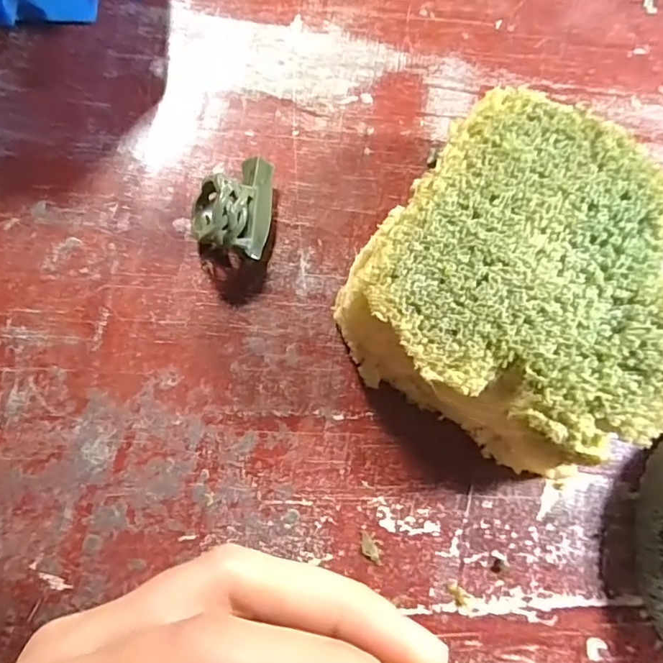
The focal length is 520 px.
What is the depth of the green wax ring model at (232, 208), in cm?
18.5
